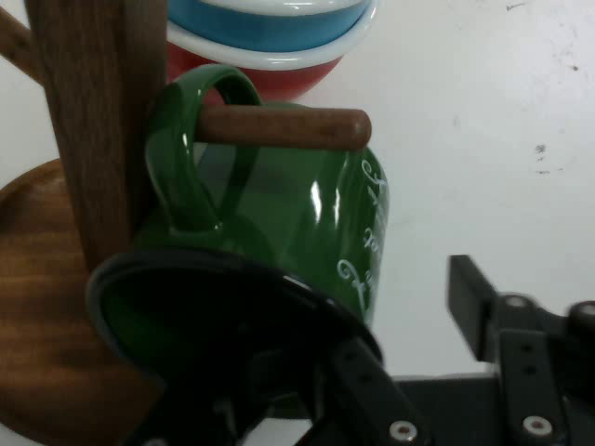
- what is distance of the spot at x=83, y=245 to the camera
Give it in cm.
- about 22.6 centimetres
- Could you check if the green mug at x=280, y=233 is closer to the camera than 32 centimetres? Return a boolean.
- true
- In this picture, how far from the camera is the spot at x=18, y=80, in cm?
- about 31.1 centimetres
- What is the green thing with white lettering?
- A mug
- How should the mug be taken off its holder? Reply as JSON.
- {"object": "green mug", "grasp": "rim or body", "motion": "slide the handle off the free end of the wooden peg", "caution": "avoid bumping the stand and nearby bowls"}
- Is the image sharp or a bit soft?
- A bit soft
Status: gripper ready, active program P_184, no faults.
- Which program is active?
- P_184
